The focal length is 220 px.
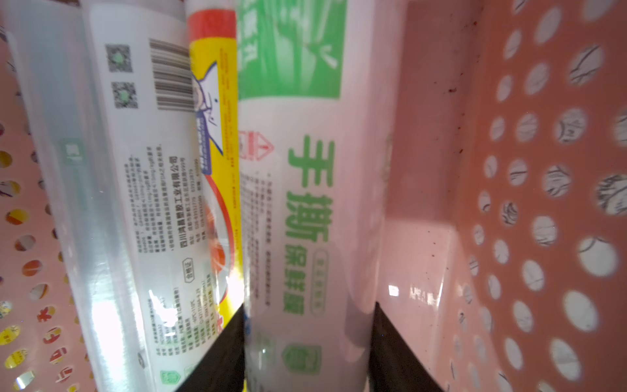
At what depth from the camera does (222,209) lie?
4.01 inches

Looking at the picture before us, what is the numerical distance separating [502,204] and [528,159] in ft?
0.06

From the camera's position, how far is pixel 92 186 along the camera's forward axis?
11.8 centimetres

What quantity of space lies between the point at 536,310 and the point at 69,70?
213 millimetres

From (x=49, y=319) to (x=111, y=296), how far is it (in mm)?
42

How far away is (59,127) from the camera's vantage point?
11.0 cm

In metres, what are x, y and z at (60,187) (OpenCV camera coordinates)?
(-0.132, -0.002, 0.116)

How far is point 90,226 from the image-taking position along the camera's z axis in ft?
0.40

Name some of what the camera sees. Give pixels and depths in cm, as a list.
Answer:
- green-and-white roll (305, 203): 5.5 cm

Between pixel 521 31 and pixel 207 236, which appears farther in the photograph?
pixel 207 236

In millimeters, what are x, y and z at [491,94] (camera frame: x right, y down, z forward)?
(80, -40, 96)

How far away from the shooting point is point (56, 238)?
0.446 feet

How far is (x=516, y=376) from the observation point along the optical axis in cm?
7.7

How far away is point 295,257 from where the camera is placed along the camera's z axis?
2.26 inches

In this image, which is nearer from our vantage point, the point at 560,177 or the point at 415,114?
the point at 560,177

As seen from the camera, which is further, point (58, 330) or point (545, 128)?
point (58, 330)

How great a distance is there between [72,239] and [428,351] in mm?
224

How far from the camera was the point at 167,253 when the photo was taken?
0.369 feet
